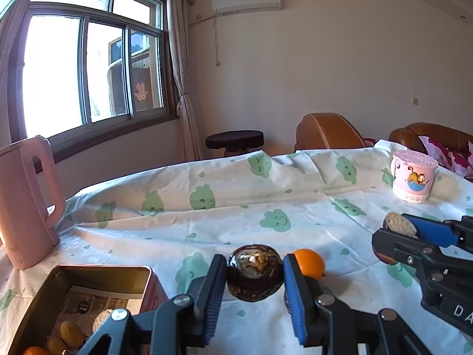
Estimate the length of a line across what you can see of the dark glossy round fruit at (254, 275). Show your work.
Real size: about 3.5 cm
Opposite edges: (254, 244), (254, 302)
Size in the image = 302 - 244 = 58 px
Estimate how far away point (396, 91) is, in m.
1.871
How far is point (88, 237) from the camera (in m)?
0.275
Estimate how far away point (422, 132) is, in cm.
179.4
